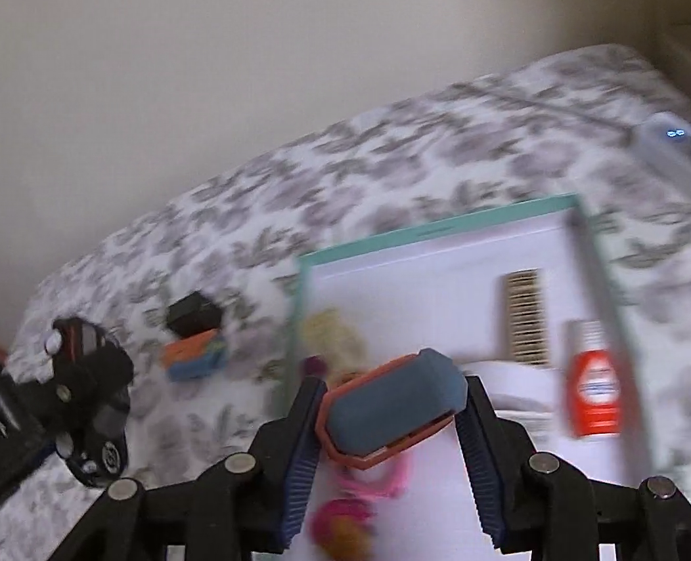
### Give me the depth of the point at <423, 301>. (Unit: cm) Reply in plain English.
The point at <423, 301> sits about 29.9cm away.

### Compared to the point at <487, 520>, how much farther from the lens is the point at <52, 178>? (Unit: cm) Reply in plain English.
About 52.6cm further away.

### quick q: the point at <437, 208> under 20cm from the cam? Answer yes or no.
no

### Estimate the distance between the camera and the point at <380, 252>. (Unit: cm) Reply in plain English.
Around 32.9cm.

